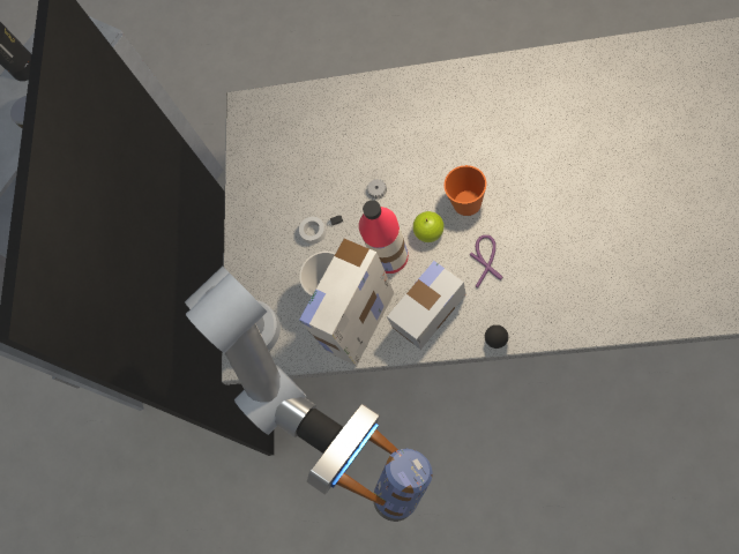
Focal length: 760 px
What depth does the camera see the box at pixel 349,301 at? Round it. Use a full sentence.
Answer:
The distance between the lens and the box at pixel 349,301 is 1.2 m.
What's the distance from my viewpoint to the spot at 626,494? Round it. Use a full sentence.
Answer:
The estimated depth of the spot at 626,494 from the camera is 2.1 m.
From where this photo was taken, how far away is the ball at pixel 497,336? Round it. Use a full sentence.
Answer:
The ball at pixel 497,336 lies at roughly 1.3 m from the camera.
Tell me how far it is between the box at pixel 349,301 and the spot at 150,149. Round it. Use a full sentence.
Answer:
A string stretched from the box at pixel 349,301 to the spot at 150,149 would measure 0.7 m.
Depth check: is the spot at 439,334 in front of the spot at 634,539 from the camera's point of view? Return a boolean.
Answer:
True
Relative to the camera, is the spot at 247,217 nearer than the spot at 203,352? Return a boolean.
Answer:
True
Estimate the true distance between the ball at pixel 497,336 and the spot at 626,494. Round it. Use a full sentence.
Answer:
The distance of the ball at pixel 497,336 from the spot at 626,494 is about 1.1 m.
